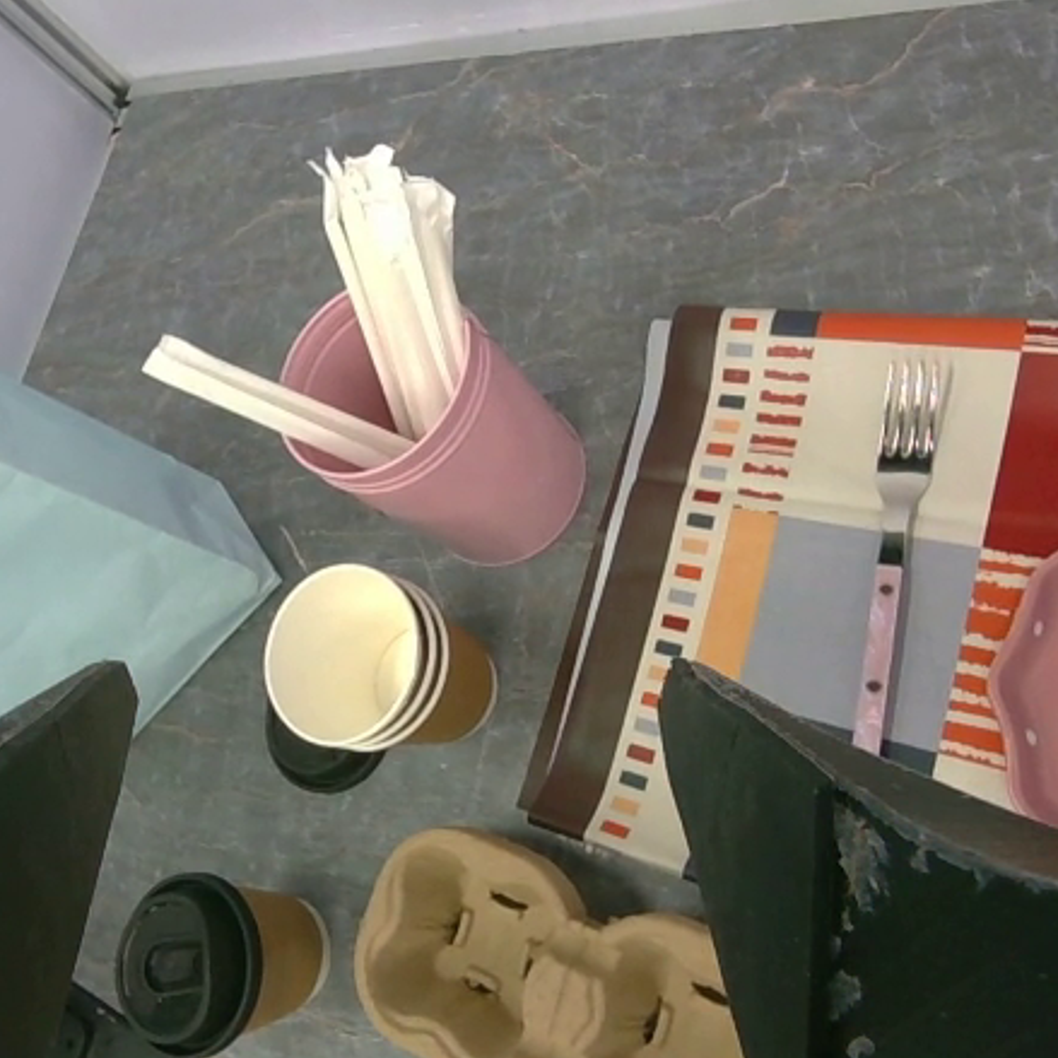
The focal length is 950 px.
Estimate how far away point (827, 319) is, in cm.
49.0
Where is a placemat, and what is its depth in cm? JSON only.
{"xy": [736, 548], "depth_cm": 49.1}
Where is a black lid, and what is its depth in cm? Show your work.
Position in the image: (189, 953)
Opposite edges: (190, 876), (190, 1056)
Size in pixels = 1056 - 876 = 180 px
Actual size ~ 8.4 cm
Depth = focal length * actual size / size in pixels = 950 * 8.4 / 180 = 44.3 cm
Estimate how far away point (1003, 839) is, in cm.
7.7
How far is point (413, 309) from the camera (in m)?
0.428
